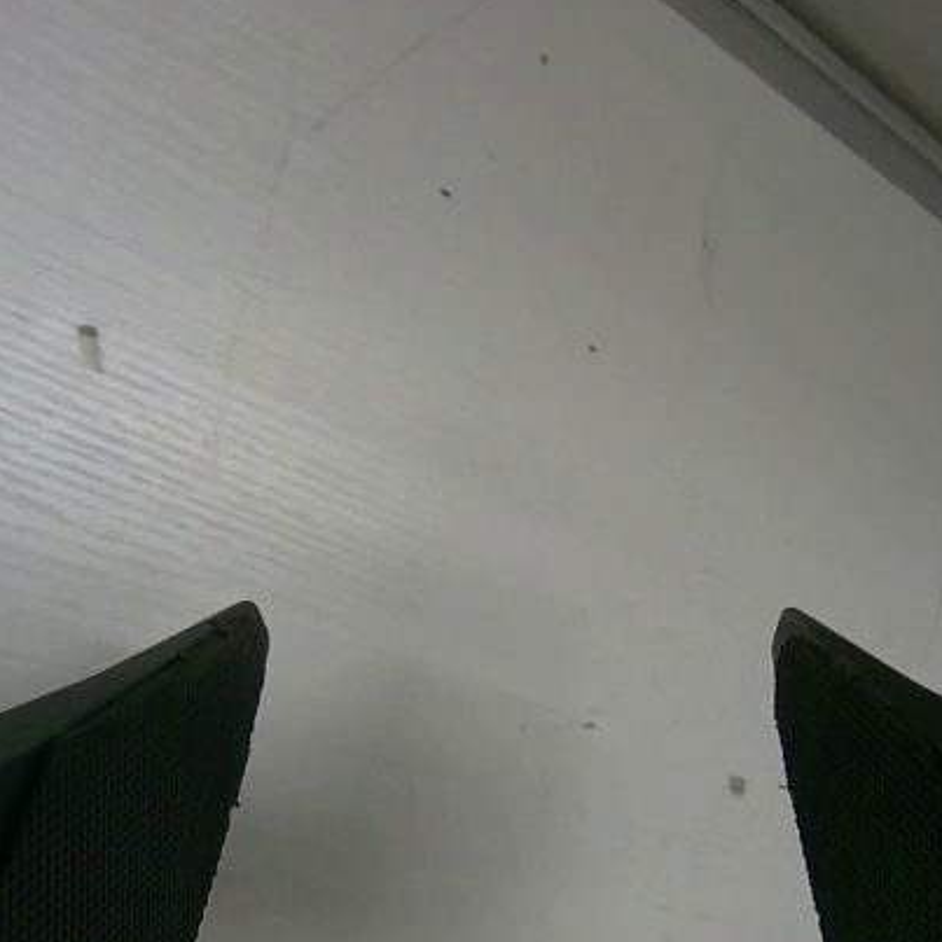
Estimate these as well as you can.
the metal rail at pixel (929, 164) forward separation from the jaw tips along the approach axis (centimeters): 24
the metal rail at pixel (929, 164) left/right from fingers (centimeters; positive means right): +14
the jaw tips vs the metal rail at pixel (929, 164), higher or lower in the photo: lower
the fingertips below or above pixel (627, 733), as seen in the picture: above
